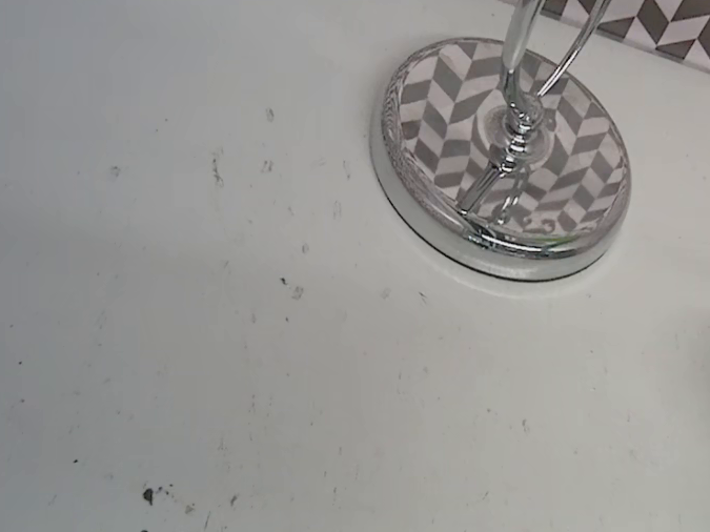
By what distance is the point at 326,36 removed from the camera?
1.405 feet

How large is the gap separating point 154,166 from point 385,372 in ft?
0.462

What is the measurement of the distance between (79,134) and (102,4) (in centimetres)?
8.1

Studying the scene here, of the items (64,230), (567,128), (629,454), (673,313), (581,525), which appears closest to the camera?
(581,525)

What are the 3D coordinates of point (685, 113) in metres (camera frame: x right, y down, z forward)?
(0.228, -0.100, 0.455)

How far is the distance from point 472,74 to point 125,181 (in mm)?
184

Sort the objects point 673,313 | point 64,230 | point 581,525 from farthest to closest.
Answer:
point 673,313 → point 64,230 → point 581,525

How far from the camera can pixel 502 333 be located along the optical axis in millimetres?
344

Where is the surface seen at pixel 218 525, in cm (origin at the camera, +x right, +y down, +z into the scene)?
(-4.8, 9.3, 28.4)

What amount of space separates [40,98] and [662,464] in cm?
33.3

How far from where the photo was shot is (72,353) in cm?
31.4

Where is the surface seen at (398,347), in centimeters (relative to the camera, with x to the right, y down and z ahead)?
(2.3, 3.7, 33.3)

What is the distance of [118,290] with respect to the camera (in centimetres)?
33.0

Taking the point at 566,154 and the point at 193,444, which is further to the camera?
the point at 566,154

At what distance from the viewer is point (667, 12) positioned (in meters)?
0.463

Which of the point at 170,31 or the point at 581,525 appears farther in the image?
the point at 170,31

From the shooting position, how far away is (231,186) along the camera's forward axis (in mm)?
365

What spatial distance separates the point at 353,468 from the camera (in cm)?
30.1

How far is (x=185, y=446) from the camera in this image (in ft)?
0.980

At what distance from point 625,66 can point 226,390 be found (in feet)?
1.108

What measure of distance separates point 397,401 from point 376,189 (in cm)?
11.0

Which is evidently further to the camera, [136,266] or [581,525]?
[136,266]

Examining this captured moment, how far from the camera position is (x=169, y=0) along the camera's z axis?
42.2cm
